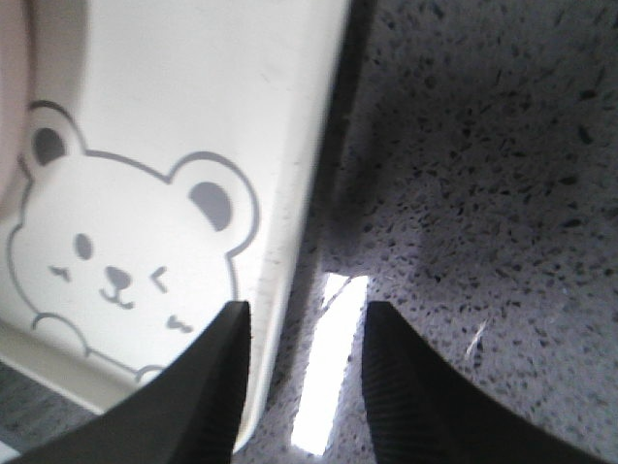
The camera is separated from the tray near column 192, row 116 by six inches.
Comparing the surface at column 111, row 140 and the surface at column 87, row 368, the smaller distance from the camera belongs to the surface at column 111, row 140.
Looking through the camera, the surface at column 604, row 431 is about five inches away.
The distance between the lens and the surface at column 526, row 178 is five inches.
